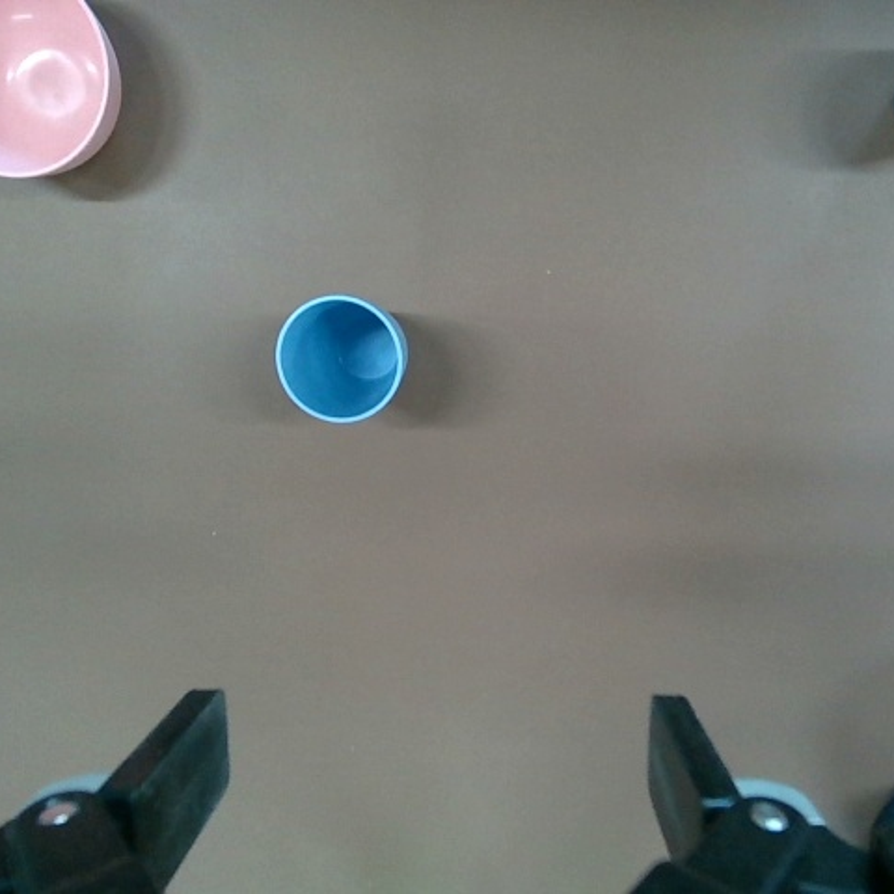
> How far forward, along the gripper's axis, is the cup near <341, 349> from the tips of the jaws?
A. 39.6 centimetres B. 148.4 centimetres C. 61.5 centimetres D. 95.5 centimetres
A. 39.6 centimetres
> Hand frame: the cup near <341, 349>'s up/down offset from the tool axis?
A. 9.1 centimetres down B. 9.1 centimetres up
B. 9.1 centimetres up
> left or right for the cup near <341, 349>
A. right B. left
B. left
